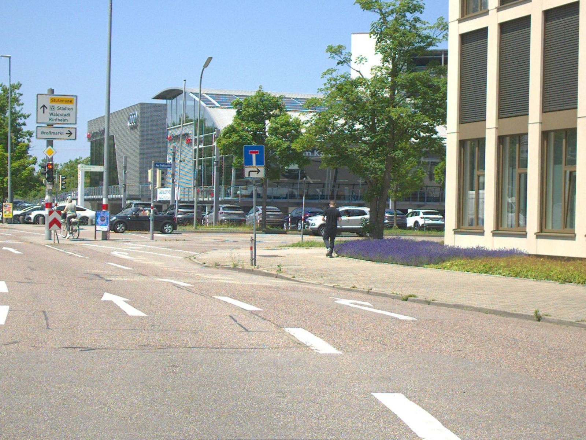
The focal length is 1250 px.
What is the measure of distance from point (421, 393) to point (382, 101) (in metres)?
43.8

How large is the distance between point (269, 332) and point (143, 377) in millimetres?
4547

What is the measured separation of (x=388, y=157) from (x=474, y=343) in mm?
39354

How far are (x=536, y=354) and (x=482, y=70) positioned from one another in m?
29.2

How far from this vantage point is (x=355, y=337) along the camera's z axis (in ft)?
48.1

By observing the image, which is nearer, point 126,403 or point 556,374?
point 126,403

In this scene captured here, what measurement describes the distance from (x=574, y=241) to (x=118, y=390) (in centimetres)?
2783

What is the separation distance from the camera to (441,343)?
14.3 m

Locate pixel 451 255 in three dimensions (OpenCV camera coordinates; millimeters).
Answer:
(4521, 1015, 35834)

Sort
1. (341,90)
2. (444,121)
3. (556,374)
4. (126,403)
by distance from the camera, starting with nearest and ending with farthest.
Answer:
1. (126,403)
2. (556,374)
3. (444,121)
4. (341,90)

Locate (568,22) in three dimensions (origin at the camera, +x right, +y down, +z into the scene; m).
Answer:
(7.99, -5.68, 36.55)

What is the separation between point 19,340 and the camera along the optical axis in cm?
1313

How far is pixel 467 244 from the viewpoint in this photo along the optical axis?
40.3 meters

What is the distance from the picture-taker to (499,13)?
4027 centimetres

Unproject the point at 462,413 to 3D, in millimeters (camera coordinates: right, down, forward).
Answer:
(1207, 1367, 8990)

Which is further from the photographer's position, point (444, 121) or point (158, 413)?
point (444, 121)

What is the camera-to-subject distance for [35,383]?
389 inches

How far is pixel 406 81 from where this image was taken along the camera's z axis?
54008 millimetres

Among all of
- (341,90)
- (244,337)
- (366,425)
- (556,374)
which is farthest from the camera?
(341,90)

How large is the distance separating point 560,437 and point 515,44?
3269 centimetres

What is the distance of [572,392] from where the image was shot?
33.9 feet

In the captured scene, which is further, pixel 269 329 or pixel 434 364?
pixel 269 329

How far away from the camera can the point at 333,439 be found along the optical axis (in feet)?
25.6
